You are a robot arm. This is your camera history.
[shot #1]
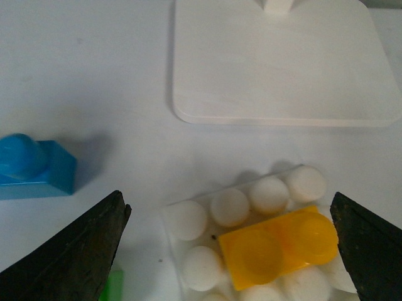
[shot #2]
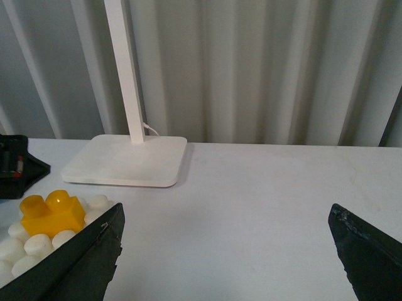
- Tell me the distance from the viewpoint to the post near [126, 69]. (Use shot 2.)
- Roughly 45.0 centimeters.
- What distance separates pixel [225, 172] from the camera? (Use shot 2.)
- Maybe 45.6 centimeters.
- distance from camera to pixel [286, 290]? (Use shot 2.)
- Estimated at 26.6 centimeters.
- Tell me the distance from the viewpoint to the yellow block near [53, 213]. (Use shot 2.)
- Depth: 28.9 centimeters.
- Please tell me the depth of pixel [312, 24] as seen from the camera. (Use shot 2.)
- Estimated at 46.8 centimeters.
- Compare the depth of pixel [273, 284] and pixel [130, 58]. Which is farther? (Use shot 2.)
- Pixel [130, 58], by depth.
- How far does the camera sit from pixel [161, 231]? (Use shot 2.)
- Approximately 34.1 centimeters.
